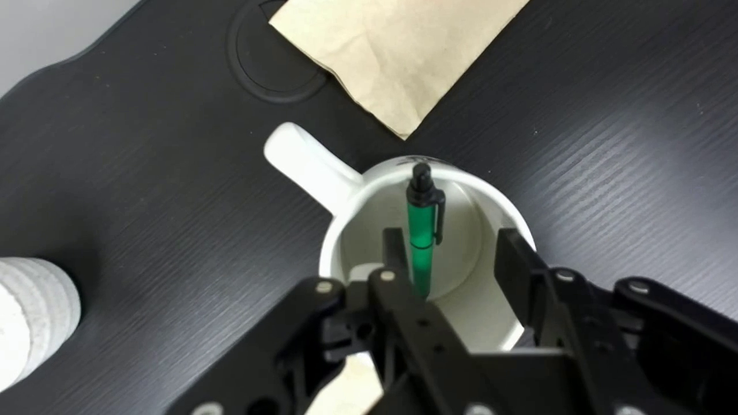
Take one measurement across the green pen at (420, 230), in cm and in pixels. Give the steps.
Physical size ≈ 1.4 cm
Opposite edges: (409, 230), (442, 230)
Size in pixels = 442 - 409 = 33 px
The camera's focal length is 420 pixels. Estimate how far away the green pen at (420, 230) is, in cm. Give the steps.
Depth = focal length * physical size / size in pixels = 420 * 1.4 / 33 = 17.8 cm
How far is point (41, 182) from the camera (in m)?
0.27
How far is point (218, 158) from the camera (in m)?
0.27
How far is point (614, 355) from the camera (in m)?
0.09
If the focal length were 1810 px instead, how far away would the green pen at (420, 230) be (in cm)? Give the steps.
Depth = focal length * physical size / size in pixels = 1810 * 1.4 / 33 = 76.8 cm
